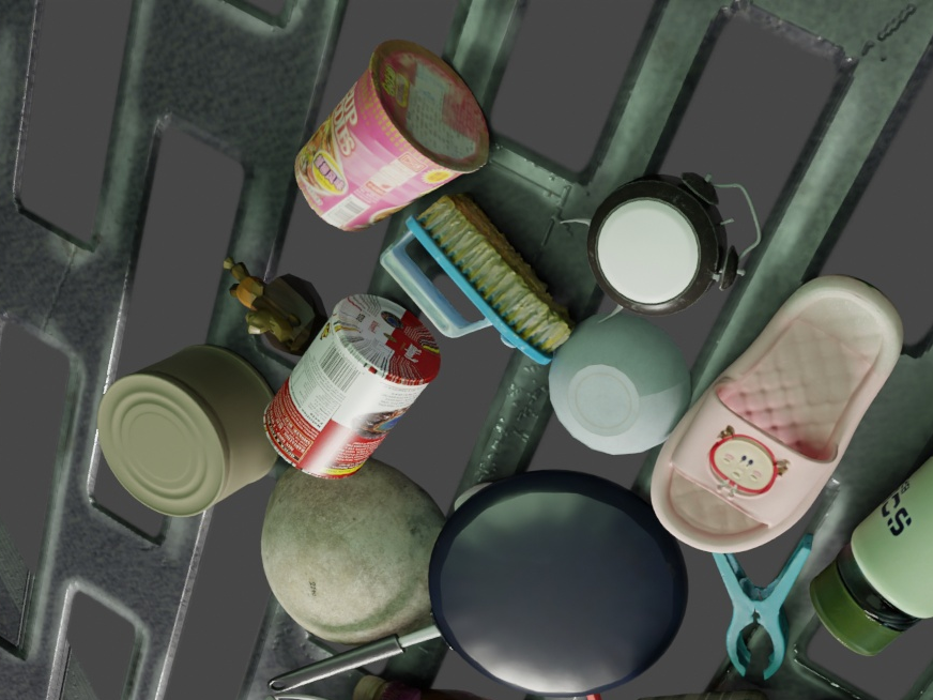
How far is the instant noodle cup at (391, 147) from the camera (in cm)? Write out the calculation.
Edges: (295, 177), (469, 87)
Actual size across the view ~ 13.3 cm
Size in pixels = sqrt((469 - 295)**2 + (177 - 87)**2) = 196 px
Focal length ~ 980 px
Depth = focal length * actual size / size in pixels = 980 * 13.3 / 196 = 66.5 cm
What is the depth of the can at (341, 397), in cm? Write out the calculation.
Edges: (410, 311), (286, 461)
Actual size across the view ~ 14.6 cm
Size in pixels = sqrt((410 - 286)**2 + (461 - 311)**2) = 195 px
Depth = focal length * actual size / size in pixels = 980 * 14.6 / 195 = 73.4 cm
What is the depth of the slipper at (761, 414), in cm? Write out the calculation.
Edges: (878, 290), (681, 542)
Actual size across the view ~ 21.3 cm
Size in pixels = sqrt((878 - 681)**2 + (542 - 290)**2) = 320 px
Depth = focal length * actual size / size in pixels = 980 * 21.3 / 320 = 65.2 cm
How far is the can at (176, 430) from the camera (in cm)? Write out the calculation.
Edges: (97, 440), (269, 440)
Actual size across the view ~ 14.3 cm
Size in pixels = 269 - 97 = 172 px
Depth = focal length * actual size / size in pixels = 980 * 14.3 / 172 = 81.5 cm
